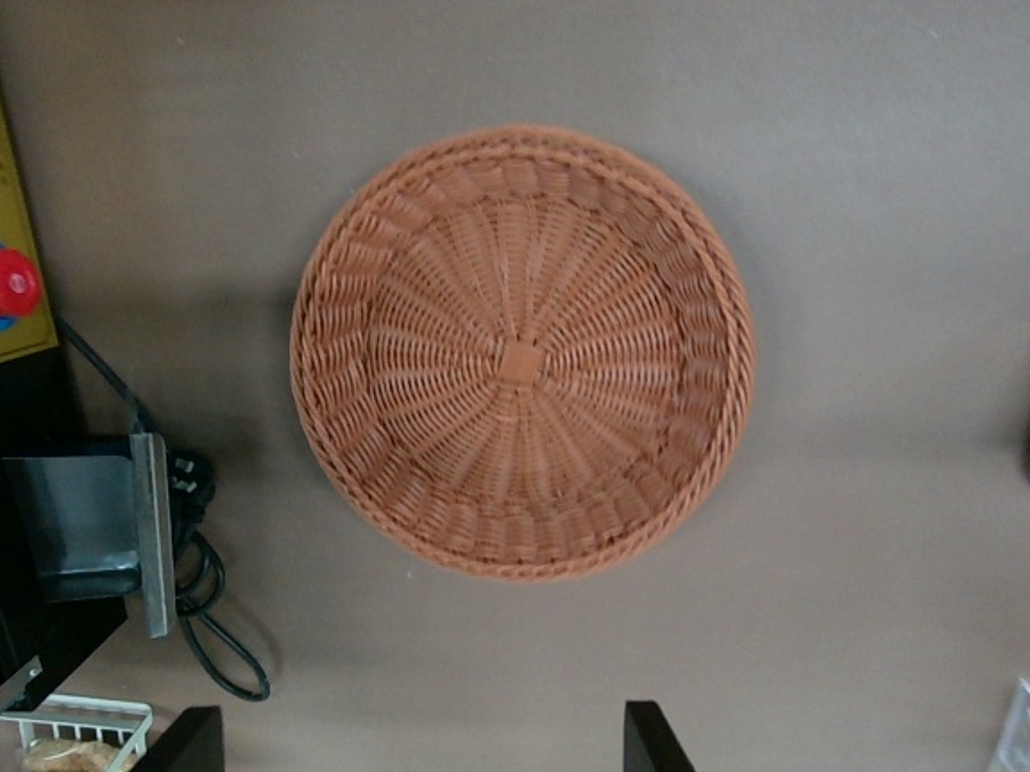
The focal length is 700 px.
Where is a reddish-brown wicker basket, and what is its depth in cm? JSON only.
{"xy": [524, 335], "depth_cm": 47.1}
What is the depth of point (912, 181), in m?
0.44
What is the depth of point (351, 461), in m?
0.48
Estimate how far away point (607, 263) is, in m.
0.45
